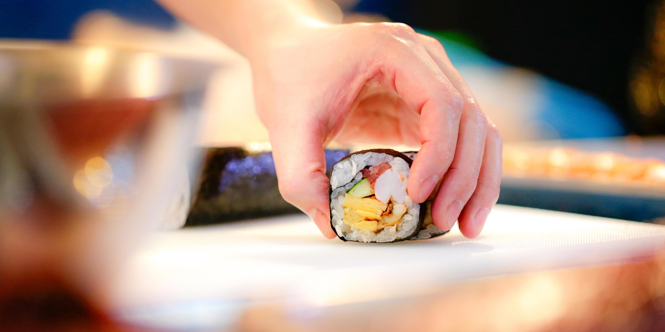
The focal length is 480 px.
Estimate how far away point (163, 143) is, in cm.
9.7
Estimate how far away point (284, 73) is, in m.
0.262
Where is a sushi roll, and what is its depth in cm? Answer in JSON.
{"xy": [374, 198], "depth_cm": 24.5}
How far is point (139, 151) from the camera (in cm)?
9.5
